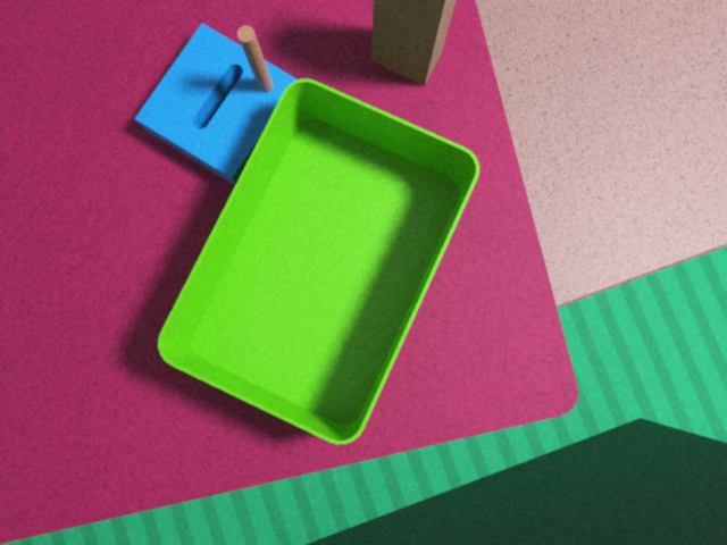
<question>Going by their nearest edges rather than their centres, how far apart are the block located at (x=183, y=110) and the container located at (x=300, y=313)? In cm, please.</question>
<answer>1.0</answer>
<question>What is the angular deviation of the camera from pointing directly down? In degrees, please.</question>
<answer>7</answer>
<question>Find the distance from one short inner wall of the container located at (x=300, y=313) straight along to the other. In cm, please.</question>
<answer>17.9</answer>
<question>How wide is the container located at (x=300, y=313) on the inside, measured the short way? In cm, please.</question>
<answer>12.1</answer>
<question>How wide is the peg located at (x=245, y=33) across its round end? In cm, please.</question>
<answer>1.0</answer>
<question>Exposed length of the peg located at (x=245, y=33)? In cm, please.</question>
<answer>6.1</answer>
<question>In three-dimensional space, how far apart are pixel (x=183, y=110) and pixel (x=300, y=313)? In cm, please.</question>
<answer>15.3</answer>
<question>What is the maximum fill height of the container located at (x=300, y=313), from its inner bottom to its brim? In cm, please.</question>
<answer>5.3</answer>
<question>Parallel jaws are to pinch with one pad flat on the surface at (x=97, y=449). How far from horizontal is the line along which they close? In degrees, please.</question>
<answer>90</answer>
